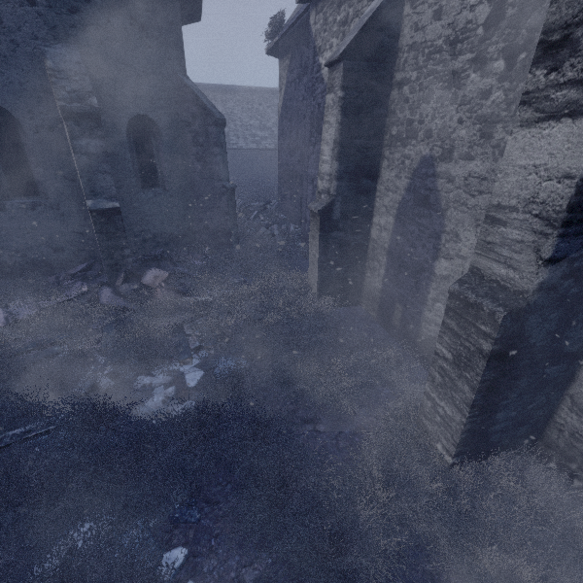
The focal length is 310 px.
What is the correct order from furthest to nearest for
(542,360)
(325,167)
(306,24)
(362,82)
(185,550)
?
(306,24)
(325,167)
(362,82)
(542,360)
(185,550)

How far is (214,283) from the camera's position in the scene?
7.57 m

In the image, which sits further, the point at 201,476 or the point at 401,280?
the point at 401,280

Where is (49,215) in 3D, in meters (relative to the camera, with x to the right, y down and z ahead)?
(-5.87, -1.84, 7.46)

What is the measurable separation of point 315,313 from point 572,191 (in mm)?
4601

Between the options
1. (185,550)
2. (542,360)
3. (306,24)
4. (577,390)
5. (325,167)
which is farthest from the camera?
(306,24)

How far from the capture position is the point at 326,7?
7727 millimetres

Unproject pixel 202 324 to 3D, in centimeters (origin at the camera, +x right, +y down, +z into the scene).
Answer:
(-172, 64, 595)

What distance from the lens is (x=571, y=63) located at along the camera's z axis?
209 centimetres

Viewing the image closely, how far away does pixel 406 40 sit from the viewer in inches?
202

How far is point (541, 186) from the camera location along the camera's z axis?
7.61ft

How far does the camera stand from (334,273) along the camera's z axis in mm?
6972

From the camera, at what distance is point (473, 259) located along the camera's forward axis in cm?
295

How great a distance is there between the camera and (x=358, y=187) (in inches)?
247

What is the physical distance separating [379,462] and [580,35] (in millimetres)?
3824

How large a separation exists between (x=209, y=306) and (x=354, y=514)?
4.97 m

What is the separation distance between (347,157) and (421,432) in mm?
4803

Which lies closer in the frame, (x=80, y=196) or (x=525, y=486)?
(x=525, y=486)

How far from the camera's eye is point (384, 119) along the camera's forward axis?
5.84 m

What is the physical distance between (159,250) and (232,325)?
4957 mm

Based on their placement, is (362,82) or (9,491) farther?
(362,82)

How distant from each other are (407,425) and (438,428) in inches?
22.6

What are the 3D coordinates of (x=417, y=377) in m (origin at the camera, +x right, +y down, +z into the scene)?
(2.02, 1.39, 5.01)
